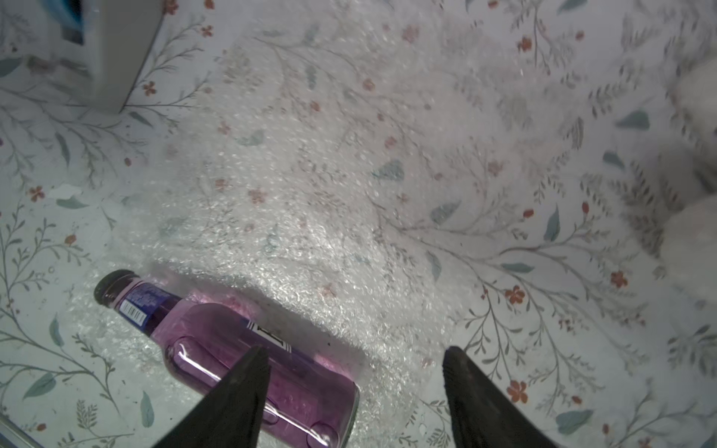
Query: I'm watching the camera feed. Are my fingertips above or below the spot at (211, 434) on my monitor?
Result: above
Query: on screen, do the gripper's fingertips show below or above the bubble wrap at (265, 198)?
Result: below
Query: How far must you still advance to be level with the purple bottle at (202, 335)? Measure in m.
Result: roughly 0.063 meters
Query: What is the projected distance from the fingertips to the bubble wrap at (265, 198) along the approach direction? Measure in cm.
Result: roughly 15.1 centimeters
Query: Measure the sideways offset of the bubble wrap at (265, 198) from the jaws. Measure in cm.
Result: 8.5 centimeters to the left
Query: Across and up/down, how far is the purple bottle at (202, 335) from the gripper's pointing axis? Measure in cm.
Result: 11.1 centimeters to the left, 6.2 centimeters down
